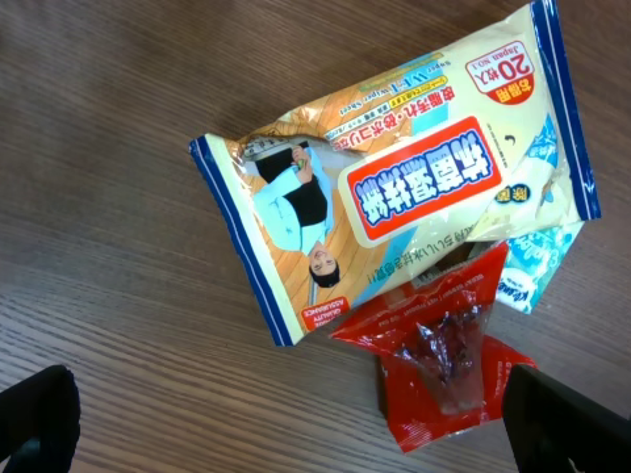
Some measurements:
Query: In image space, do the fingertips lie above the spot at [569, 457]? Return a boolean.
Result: true
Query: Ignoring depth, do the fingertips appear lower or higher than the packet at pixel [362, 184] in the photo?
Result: lower
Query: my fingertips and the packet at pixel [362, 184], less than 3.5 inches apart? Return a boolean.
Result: false
